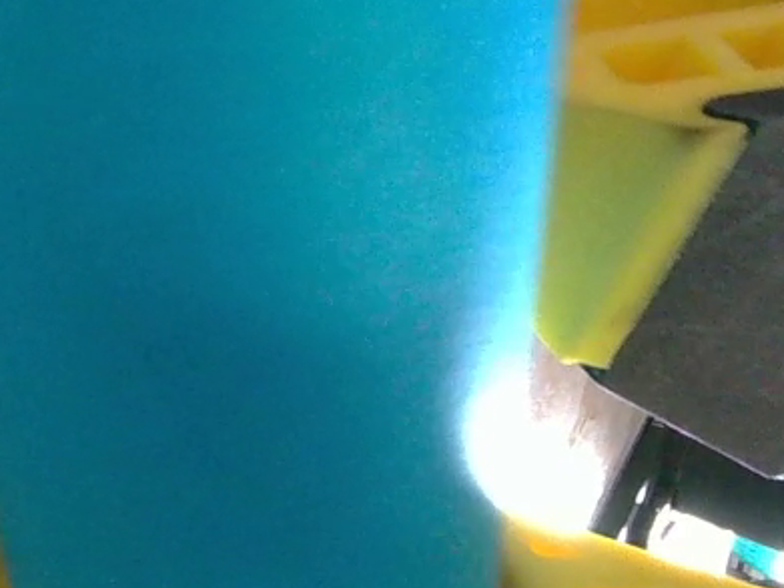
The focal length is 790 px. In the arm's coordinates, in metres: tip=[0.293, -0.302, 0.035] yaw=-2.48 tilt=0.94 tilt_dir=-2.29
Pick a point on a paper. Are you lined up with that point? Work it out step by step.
Paper: at (223, 251)
Spot straight below the gripper: (162, 480)
Error right in the picture ≈ -0.030 m (measured in the arm's xy plane; from this camera angle, the point appears right of the landing spot)
Error up in the picture ≈ 0.048 m
Picture right, in the arm's axes = (cos(yaw), sin(yaw)) = (cos(-2.48), sin(-2.48)) = (-0.789, -0.614)
Picture up, in the arm's axes = (-sin(yaw), cos(yaw)) = (0.614, -0.789)
Move = error right * picture right + error up * picture up = -0.030 * (-0.789, -0.614) + 0.048 * (0.614, -0.789) = (0.053, -0.019) m
Goal = tip + move = (0.293, -0.302) + (0.053, -0.019) = (0.346, -0.321) m
Length of the move = sqrt(0.053^2 + (-0.019)^2) = 0.056 m
Lined up (within 0.02 m)? 0.056 >= 0.02, so no
